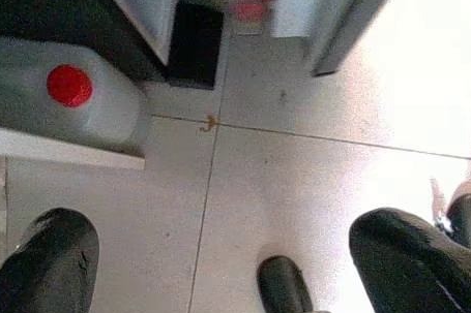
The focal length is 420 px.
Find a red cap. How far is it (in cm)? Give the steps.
Position in the image: (67, 82)
Edge pixels: (49, 74), (89, 97)
Apparent size = sqrt((89 - 49)^2 + (97 - 74)^2) = 46 px
Real size: about 4.6 cm
Distance from the camera = focal length * real size / apparent size = 420 * 4.6 / 46 = 42.0 cm
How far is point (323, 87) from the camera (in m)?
0.62
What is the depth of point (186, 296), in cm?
67.6
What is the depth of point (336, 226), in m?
0.63
